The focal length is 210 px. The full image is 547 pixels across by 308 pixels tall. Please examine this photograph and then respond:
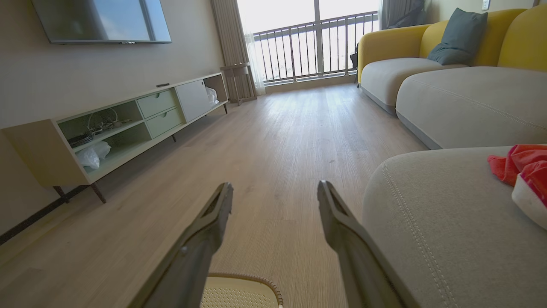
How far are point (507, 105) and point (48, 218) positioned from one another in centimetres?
209.7

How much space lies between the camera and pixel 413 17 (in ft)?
8.216

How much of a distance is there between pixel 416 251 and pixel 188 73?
2698 mm

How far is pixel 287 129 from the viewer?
1773 millimetres

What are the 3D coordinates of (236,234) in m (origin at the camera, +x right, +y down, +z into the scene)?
(-0.136, 0.303, 0.797)

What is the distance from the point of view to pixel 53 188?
1.232 metres

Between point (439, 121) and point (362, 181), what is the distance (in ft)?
1.390

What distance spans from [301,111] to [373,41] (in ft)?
3.625

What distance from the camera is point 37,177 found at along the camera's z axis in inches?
45.06

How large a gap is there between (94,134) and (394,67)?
6.889ft

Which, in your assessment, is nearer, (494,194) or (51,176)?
(494,194)

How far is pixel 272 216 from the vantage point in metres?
0.853

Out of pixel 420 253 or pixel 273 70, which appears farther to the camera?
pixel 273 70

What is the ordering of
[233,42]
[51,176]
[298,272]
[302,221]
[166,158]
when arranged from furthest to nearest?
[233,42], [166,158], [51,176], [302,221], [298,272]

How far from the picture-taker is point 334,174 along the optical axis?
1.050 m

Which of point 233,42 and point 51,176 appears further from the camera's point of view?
point 233,42

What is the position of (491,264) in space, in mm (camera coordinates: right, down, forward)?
(229, 116, 211)

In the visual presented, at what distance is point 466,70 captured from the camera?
42.37 inches

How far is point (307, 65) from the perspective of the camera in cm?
340.7

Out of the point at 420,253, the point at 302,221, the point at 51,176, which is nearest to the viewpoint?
the point at 420,253

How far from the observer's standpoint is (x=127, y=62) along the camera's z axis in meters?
1.713

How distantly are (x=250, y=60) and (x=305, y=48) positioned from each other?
0.876 meters

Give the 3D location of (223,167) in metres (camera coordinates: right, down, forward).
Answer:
(-0.309, 0.088, 1.338)
